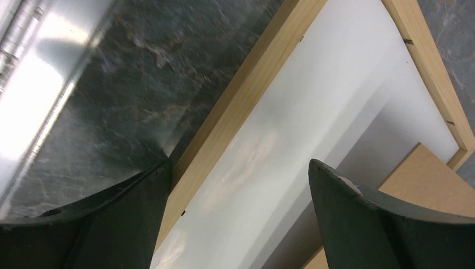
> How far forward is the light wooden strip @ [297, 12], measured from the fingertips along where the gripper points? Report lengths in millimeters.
I'd say 58 mm.
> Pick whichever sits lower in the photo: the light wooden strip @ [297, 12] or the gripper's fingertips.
In the photo, the gripper's fingertips appear lower than the light wooden strip @ [297, 12].
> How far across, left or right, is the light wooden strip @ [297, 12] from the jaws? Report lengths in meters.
Approximately 0.03 m to the right.
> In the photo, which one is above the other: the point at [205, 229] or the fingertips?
The fingertips appear above the point at [205, 229] in the photo.
